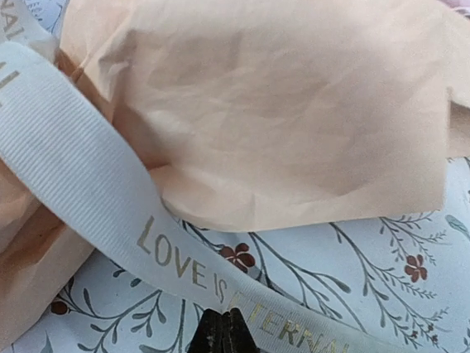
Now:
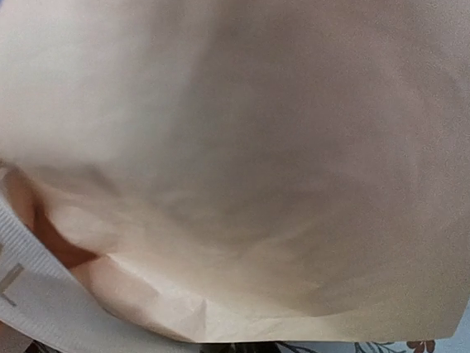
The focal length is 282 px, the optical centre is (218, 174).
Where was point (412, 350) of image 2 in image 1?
[409, 276]
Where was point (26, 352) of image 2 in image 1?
[51, 311]
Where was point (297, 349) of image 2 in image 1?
[317, 275]
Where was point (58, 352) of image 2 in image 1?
[88, 302]
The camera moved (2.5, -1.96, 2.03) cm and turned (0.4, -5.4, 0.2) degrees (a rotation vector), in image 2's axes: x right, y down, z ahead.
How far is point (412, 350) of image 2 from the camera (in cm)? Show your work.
Match in image 1: (409, 276)
Lens distortion: too large to triangulate
Estimated depth ≈ 7.6 cm
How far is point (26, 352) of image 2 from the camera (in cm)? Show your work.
Match in image 1: (51, 311)
Lens distortion: too large to triangulate
Estimated depth ≈ 9.9 cm
